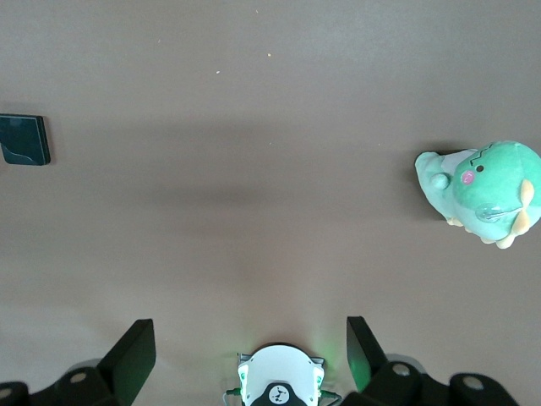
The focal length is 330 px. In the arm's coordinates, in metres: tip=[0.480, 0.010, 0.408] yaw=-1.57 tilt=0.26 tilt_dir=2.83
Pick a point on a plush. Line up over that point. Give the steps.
Plush: pixel (483, 188)
Spot straight below the gripper: (282, 153)
Offset right in the image ≈ 0.246 m
Offset up in the image ≈ -0.007 m
Image right, in the arm's axes = (cos(yaw), sin(yaw)) = (cos(-1.57), sin(-1.57)) = (0.001, -1.000)
Image up, in the arm's axes = (-sin(yaw), cos(yaw)) = (1.000, 0.001)
Move = offset right × image right + offset up × image up = 0.246 × (0.001, -1.000) + (-0.007) × (1.000, 0.001) = (-0.007, -0.246) m
New position = tip + move = (0.480, 0.010) + (-0.007, -0.246) = (0.473, -0.236) m
Length of the move = √((-0.007)² + (-0.246)²) = 0.246 m
Lined up already (within 0.02 m)? 0.246 ≥ 0.02, so no
